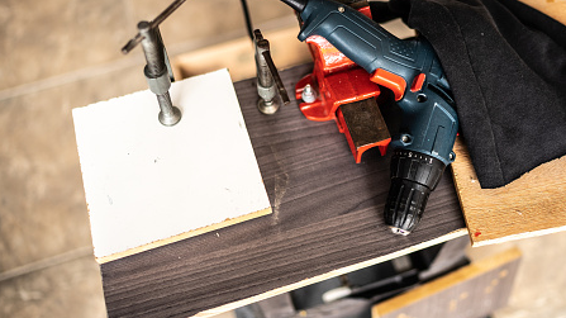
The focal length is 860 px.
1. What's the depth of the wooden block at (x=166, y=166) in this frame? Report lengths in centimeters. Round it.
Maybe 83 cm.
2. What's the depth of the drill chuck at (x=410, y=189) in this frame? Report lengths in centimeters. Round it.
Maybe 81 cm.
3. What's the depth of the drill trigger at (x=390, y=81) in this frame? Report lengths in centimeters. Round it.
Maybe 82 cm.
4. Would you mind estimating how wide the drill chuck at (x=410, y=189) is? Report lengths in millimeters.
About 36 mm across.
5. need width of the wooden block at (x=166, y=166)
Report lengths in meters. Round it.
roughly 0.17 m
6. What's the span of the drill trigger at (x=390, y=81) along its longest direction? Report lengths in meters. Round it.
Estimated 0.04 m.
